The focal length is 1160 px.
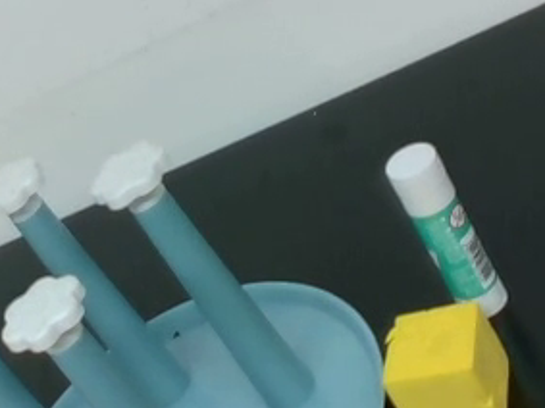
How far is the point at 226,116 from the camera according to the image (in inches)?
23.82

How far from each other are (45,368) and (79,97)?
14.6 centimetres

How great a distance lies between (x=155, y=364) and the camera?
1.501 ft

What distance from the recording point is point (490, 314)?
0.430 meters

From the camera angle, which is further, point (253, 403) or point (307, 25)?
point (307, 25)

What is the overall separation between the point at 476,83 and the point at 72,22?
19.5 cm

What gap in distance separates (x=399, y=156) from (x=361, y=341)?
7.4 centimetres

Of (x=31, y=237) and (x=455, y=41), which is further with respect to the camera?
(x=455, y=41)

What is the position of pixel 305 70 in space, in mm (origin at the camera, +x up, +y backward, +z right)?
(67, -590, 16)

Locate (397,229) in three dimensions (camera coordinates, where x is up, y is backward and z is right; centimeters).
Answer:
(-1.1, -49.2, 5.2)

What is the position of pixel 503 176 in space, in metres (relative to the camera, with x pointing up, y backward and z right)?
(0.011, -0.487, 0.093)

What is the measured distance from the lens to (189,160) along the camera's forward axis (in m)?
0.621

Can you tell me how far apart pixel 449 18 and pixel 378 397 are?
22.7 centimetres

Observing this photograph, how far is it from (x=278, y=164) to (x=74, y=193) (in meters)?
0.130

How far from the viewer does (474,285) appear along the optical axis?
42.6cm

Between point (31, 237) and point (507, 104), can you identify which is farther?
point (507, 104)

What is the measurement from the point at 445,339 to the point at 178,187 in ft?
0.754

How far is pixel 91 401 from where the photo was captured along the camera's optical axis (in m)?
0.371

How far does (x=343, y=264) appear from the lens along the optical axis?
1.609ft

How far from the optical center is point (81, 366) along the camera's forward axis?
362 mm

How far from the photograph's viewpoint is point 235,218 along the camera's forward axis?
550 millimetres
